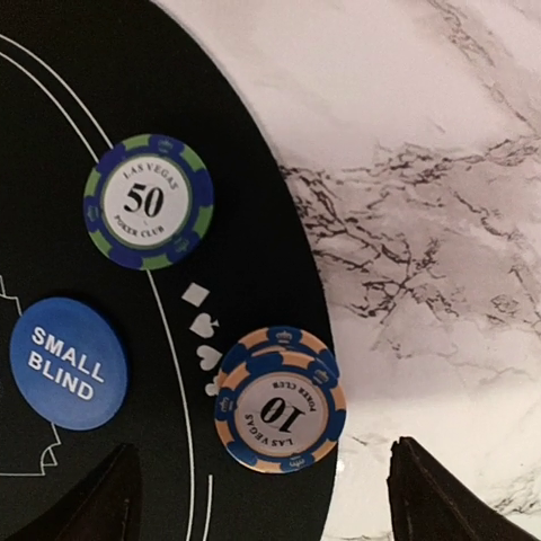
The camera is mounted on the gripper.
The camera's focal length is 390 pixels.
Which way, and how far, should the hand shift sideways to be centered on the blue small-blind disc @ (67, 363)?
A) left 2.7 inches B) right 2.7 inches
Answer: A)
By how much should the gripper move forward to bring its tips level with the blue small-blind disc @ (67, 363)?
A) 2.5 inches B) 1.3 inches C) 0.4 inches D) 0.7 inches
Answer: B)
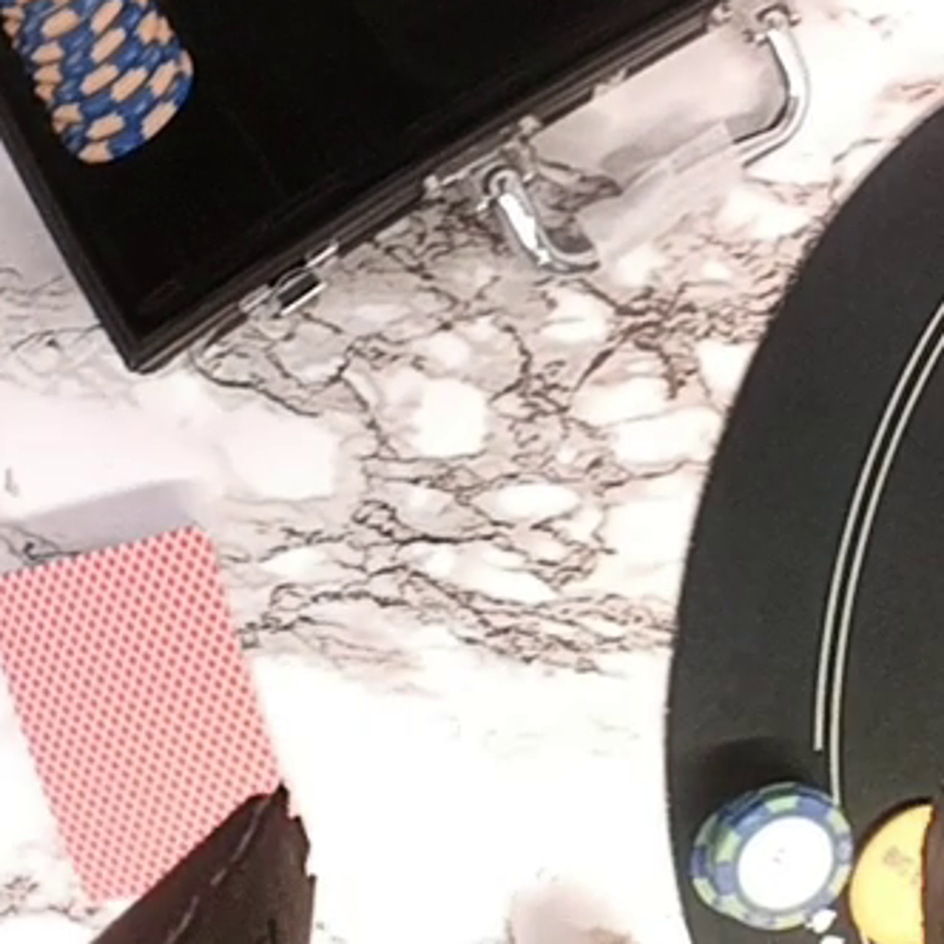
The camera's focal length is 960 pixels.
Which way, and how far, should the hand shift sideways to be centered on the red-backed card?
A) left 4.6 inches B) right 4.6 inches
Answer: A)
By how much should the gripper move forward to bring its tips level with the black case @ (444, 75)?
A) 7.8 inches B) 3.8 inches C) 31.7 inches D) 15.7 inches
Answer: A)
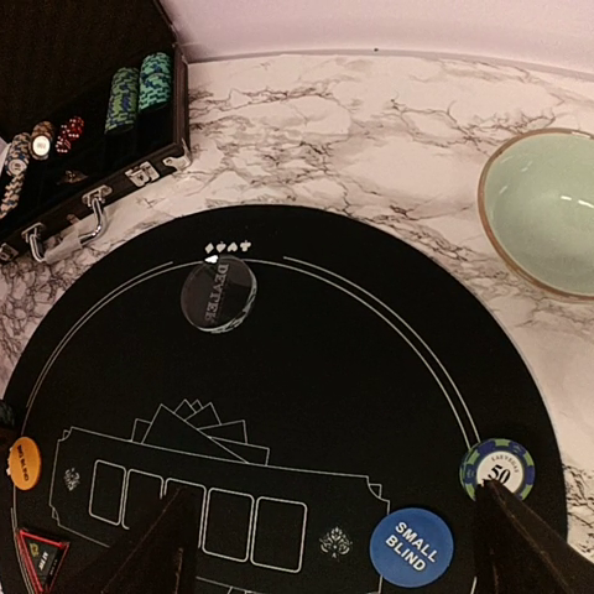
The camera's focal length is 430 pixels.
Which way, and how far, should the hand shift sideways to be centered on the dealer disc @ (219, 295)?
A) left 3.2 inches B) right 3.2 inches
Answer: A)
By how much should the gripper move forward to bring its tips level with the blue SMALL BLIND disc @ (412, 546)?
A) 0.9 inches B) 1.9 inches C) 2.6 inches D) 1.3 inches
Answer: C)
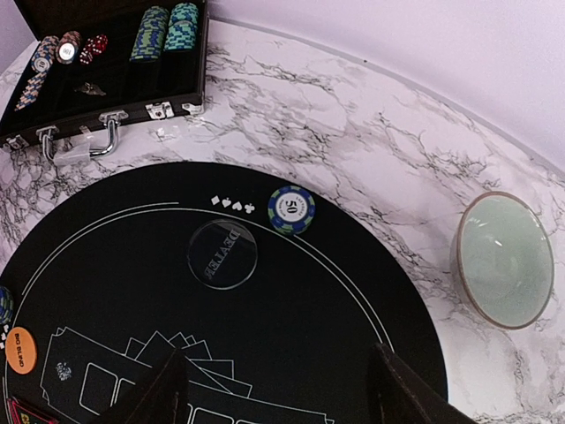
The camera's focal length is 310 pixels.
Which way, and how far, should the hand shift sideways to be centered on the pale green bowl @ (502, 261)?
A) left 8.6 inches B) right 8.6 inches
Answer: B)
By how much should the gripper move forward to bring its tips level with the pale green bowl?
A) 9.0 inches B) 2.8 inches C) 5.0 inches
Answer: C)
